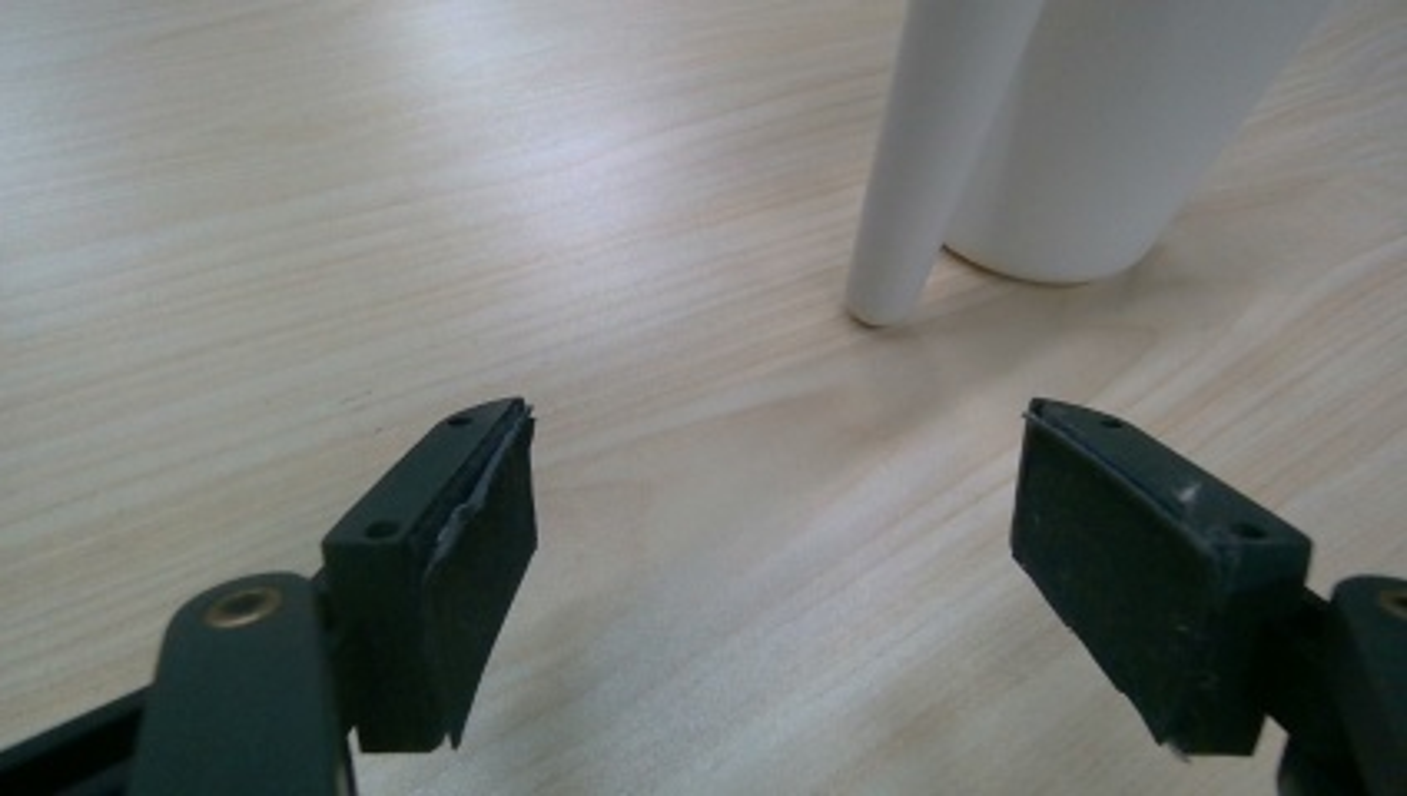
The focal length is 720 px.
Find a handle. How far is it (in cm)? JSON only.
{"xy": [930, 170], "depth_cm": 13.9}
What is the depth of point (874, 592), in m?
0.134
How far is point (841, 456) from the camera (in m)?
0.152
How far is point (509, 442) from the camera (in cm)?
8.8
